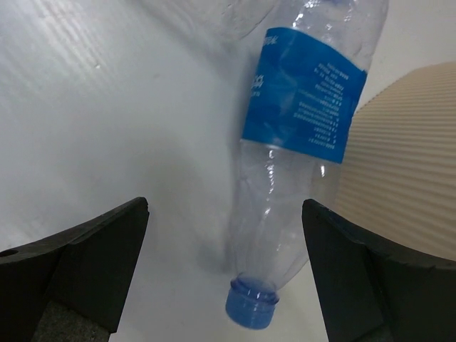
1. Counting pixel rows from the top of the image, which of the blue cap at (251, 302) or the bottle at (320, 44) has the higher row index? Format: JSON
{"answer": "the blue cap"}
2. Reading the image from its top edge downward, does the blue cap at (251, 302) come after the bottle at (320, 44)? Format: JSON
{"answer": "yes"}
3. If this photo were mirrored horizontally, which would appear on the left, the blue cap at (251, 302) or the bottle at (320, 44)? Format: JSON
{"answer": "the bottle"}
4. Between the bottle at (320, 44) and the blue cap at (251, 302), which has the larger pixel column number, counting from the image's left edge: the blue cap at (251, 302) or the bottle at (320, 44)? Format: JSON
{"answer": "the bottle"}
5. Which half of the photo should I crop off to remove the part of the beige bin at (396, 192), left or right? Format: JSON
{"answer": "right"}
